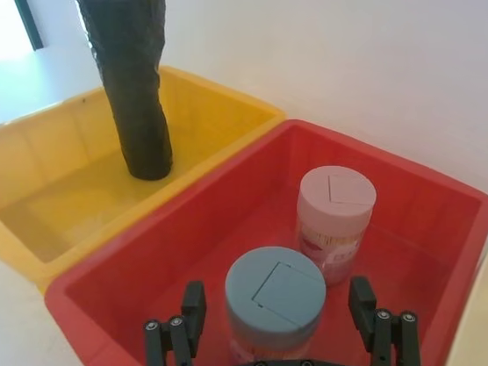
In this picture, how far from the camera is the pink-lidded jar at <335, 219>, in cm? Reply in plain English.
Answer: From the lens, the pink-lidded jar at <335, 219> is about 20.9 centimetres away.
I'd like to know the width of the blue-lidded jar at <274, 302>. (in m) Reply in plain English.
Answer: The blue-lidded jar at <274, 302> has a width of 0.046 metres.
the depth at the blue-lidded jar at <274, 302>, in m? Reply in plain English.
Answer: The blue-lidded jar at <274, 302> sits 0.158 metres from the camera.
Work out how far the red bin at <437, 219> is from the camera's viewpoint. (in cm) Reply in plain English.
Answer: In camera coordinates, the red bin at <437, 219> has a depth of 26.5 centimetres.
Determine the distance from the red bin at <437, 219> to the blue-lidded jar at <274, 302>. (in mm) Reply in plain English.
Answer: The segment joining the red bin at <437, 219> and the blue-lidded jar at <274, 302> has a length of 172 millimetres.
